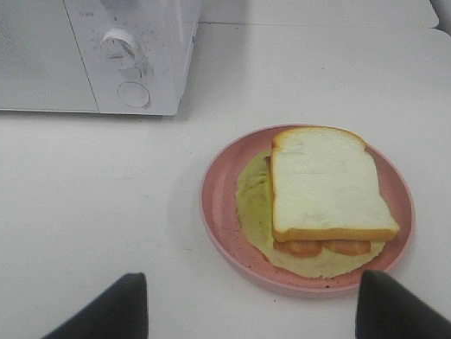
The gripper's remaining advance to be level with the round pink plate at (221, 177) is 33.6 centimeters.
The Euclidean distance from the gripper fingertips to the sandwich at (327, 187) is 29.1 centimeters.
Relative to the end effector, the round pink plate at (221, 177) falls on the left.
